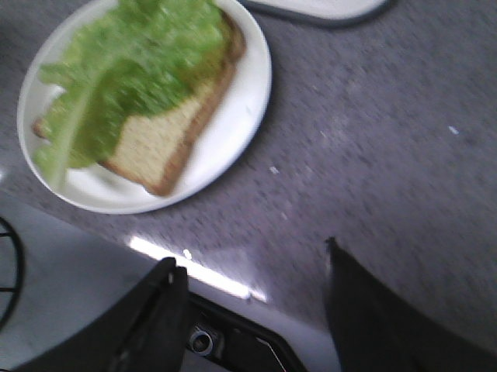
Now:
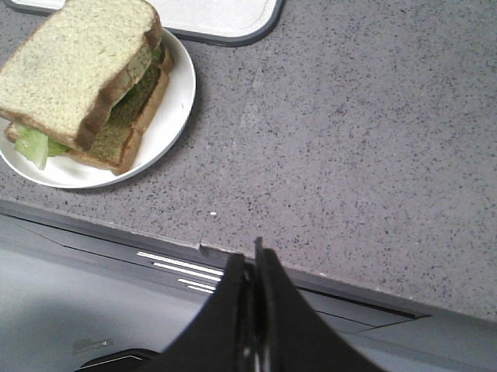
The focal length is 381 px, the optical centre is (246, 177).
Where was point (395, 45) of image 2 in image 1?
out of view
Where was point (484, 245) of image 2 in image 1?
out of view
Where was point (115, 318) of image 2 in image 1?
hidden
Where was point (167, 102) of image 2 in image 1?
[230, 102]
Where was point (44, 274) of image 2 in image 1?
hidden
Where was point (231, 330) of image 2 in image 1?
on the gripper
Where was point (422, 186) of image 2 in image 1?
out of view
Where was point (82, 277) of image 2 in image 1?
hidden
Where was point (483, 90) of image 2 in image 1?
out of view
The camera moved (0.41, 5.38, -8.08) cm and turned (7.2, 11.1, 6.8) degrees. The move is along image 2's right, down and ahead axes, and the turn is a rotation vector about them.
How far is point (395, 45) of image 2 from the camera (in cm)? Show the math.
In image 1: out of view, so can't triangulate
Depth by eye ≈ 35.9 cm
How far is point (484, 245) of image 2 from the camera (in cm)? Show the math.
In image 1: out of view, so can't triangulate
Depth by eye ≈ 27.8 cm
